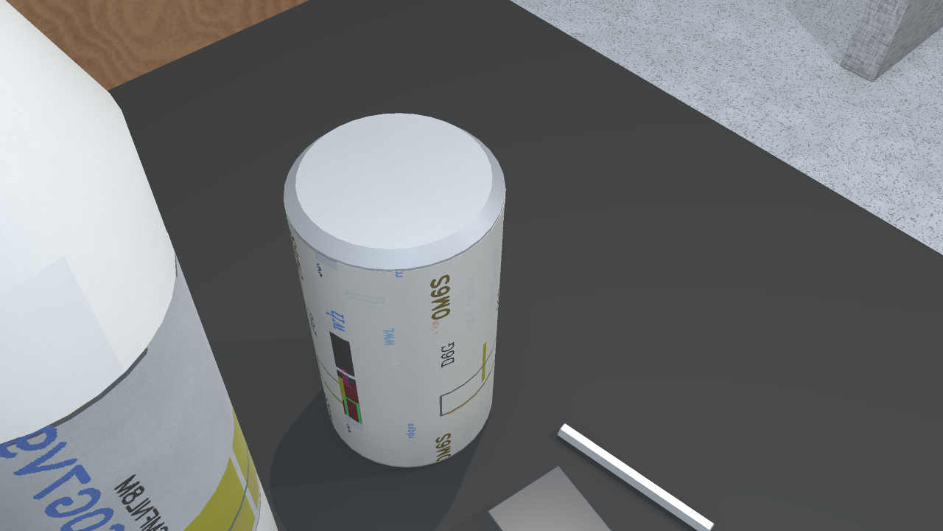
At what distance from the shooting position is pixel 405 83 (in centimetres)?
47.8

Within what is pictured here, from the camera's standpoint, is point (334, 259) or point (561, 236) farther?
point (561, 236)

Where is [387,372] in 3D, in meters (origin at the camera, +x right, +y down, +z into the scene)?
(-0.027, 0.034, 0.271)

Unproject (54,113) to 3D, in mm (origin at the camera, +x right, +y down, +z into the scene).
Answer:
(-71, -26, 145)

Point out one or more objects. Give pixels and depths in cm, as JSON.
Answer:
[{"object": "can", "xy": [401, 281], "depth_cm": 23.7}]

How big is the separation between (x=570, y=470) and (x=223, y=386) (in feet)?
0.48

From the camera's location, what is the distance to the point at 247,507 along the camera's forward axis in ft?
0.83

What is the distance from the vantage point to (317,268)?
0.799ft

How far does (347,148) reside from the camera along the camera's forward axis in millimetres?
259

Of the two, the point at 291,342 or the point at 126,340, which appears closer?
the point at 126,340

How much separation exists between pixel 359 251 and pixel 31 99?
104 mm

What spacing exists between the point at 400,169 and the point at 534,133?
0.687 ft

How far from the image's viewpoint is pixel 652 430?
1.100 ft

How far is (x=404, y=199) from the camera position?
24.5 cm

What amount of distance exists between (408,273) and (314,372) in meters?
0.13

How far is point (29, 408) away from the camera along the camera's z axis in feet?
0.52

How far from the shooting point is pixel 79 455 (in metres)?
0.17

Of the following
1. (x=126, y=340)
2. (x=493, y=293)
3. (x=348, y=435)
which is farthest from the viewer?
(x=348, y=435)
